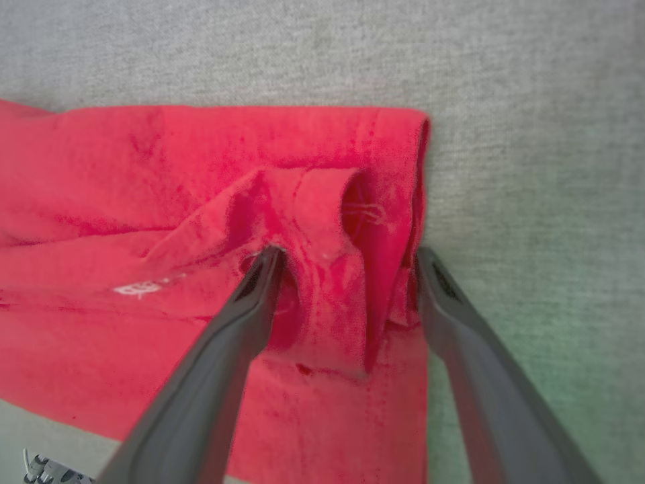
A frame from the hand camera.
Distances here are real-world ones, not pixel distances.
- Euclidean the point at [531, 241]–the point at [64, 55]: 189 mm.
- deeper of the point at [548, 302] and the point at [105, 27]: The point at [105, 27].
- Distance (the point at [185, 114], the point at [548, 302]): 126 mm.
